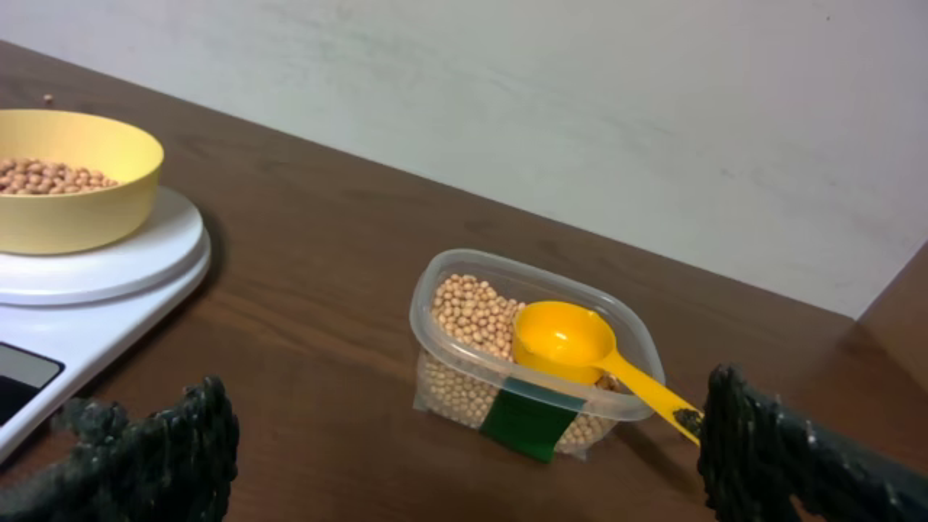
distance gripper fingertips→the white scale at (84, 299), in metres?
0.271m
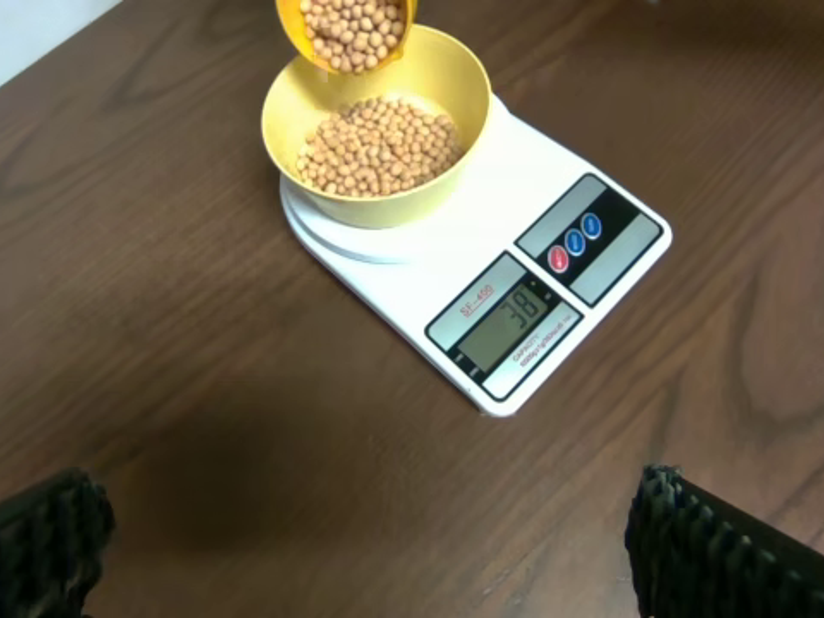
distance gripper fingertips→the pale yellow bowl at (440, 76), in metres?
0.277m
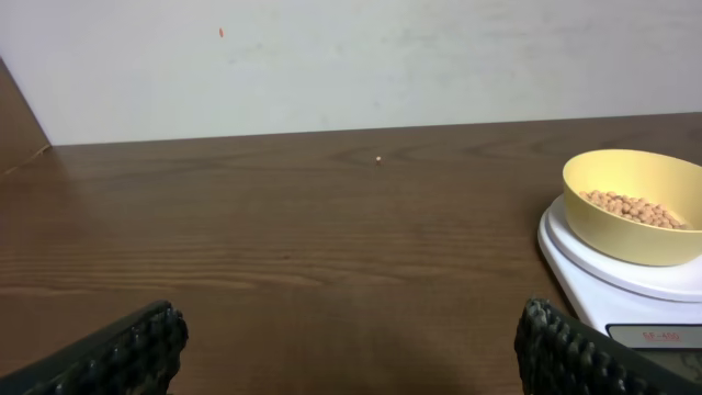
distance gripper fingertips→the pale yellow bowl at (656, 177), in metres?
0.354m
